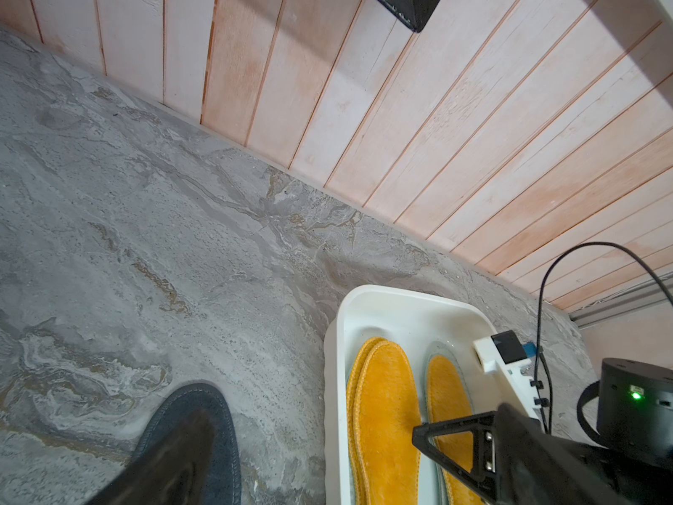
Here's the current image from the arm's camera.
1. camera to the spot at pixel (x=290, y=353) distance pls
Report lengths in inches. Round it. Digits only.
12
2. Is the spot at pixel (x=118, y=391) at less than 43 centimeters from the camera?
Yep
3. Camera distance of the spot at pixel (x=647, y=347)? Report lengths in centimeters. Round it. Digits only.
54
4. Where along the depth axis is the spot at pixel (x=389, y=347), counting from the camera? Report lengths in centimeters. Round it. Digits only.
32
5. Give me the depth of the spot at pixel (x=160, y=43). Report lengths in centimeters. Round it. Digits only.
36
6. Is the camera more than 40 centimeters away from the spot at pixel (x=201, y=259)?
Nope
